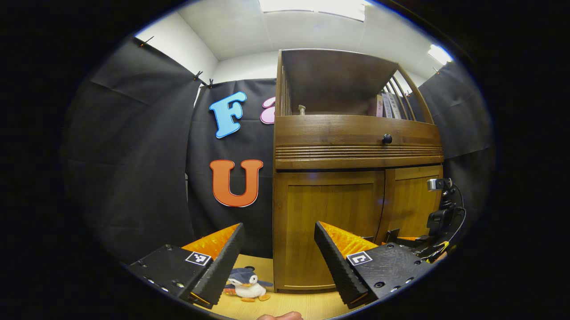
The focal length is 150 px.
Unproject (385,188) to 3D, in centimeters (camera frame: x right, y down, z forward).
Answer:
(24.0, 7.0, 26.8)

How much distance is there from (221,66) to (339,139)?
2116 millimetres

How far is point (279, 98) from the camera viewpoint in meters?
0.360

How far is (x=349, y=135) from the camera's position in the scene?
290mm

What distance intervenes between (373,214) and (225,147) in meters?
0.731

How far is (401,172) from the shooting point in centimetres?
26.1

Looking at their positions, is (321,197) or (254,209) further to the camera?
(254,209)

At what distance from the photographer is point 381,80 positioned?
0.477 metres

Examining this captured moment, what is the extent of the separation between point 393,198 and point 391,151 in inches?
5.10

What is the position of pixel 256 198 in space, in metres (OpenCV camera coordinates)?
(-0.131, 0.199, 0.677)

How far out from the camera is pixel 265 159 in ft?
2.344

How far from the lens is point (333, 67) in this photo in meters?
0.481

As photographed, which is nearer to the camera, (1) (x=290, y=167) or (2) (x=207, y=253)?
(2) (x=207, y=253)

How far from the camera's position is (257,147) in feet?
2.375

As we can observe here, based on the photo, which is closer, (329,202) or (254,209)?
(329,202)

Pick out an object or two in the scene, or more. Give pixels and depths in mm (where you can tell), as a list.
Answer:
- penguin soft toy (247, 284)
- wooden shoe cabinet (356, 155): 278 mm
- round knob (386, 139): 264 mm

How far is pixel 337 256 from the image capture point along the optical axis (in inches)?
2.84

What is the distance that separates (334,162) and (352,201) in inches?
4.31
